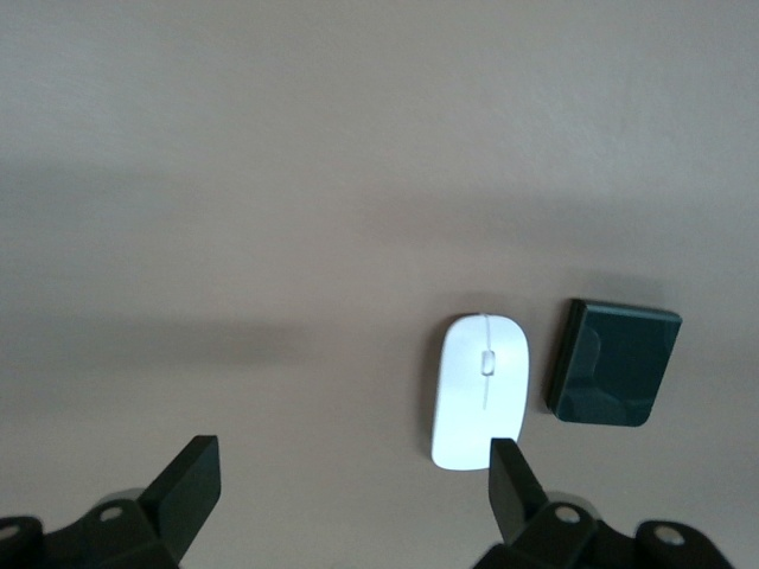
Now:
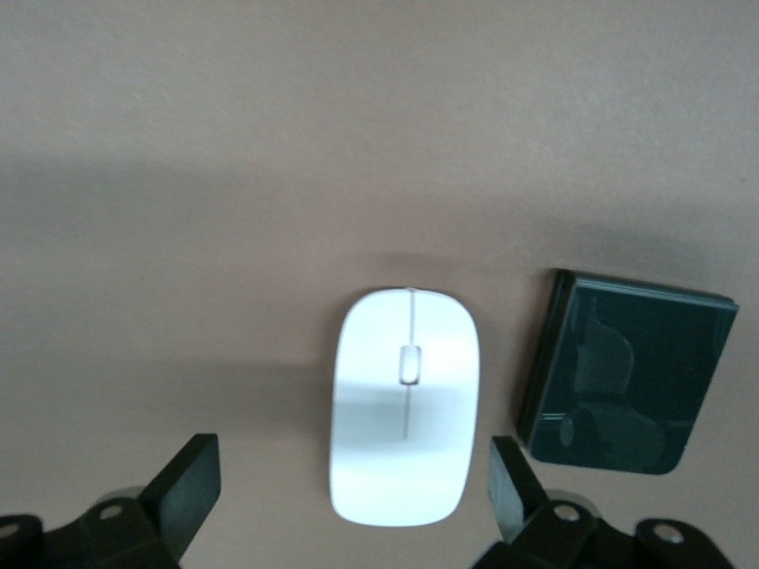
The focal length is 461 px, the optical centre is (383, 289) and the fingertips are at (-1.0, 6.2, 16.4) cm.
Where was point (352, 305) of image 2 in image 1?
[449, 327]
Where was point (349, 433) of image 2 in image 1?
[448, 407]
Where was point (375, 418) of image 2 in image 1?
[465, 397]
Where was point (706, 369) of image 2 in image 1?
[661, 362]
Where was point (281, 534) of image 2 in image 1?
[393, 480]
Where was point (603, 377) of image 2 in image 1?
[601, 368]
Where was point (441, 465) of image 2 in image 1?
[505, 424]
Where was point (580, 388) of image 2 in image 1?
[587, 374]
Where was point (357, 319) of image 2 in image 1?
[453, 337]
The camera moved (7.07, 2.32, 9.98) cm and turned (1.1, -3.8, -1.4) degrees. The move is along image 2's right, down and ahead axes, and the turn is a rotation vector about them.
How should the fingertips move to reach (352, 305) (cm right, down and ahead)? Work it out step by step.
Same point in image 1: (449, 327)
Lens distortion: small
Corrected for the turn = (449, 327) rotated by (-1.1, 3.8, 1.4) degrees = (480, 338)
Disparity in x = 480 − 352 = 128 px
Pixels from centre = 480 − 383 = 97 px
Depth = (focal length × move right − pixels from centre × move ahead) ÷ disparity = (461 × 7.07 − 97 × 9.98) ÷ 128 = (3259.27 − 968.06) ÷ 128 = 2291.21 ÷ 128 = 17.9 cm
Right of the camera = (x − centre x) × depth ÷ focal length = (352 − 383) × 17.9 ÷ 461 = -1.2 cm
Down from the camera = (y − centre y) × depth ÷ focal length = (305 − 289) × 17.9 ÷ 461 = 0.6 cm
From the fingertips = (right, down, depth) − fingertips = (-1.2, 0.6, 17.9) − (-1.0, 6.2, 16.4) = (-0.2, -5.6, 1.5) cm
Between the fingers? no
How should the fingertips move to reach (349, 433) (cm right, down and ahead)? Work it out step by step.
Same point in image 1: (448, 407)
Lens distortion: small
Corrected for the turn = (448, 407) rotated by (-1.1, 3.8, 1.4) degrees = (477, 420)
Disparity in x = 477 − 349 = 128 px
Pixels from centre = 477 − 383 = 94 px
Depth = (focal length × move right − pixels from centre × move ahead) ÷ disparity = (461 × 7.07 − 94 × 9.98) ÷ 128 = (3259.27 − 938.12) ÷ 128 = 2321.15 ÷ 128 = 18.1 cm
Right of the camera = (x − centre x) × depth ÷ focal length = (349 − 383) × 18.1 ÷ 461 = -1.3 cm
Down from the camera = (y − centre y) × depth ÷ focal length = (433 − 289) × 18.1 ÷ 461 = 5.7 cm
From the fingertips = (right, down, depth) − fingertips = (-1.3, 5.7, 18.1) − (-1.0, 6.2, 16.4) = (-0.3, -0.5, 1.7) cm
Between the fingers? no
